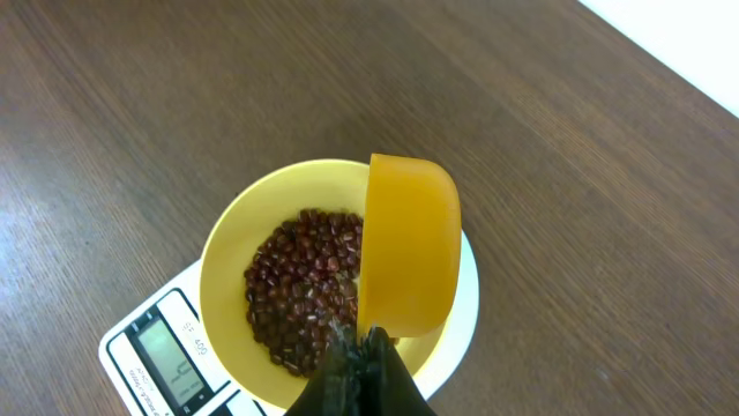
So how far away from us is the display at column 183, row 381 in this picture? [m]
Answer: It's roughly 0.215m from the lens.
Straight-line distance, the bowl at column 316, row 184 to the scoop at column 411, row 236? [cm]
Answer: About 10.6cm apart.
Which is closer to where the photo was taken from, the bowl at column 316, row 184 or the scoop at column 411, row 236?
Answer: The scoop, I think.
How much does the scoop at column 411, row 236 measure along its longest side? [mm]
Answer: Somewhere around 56mm.
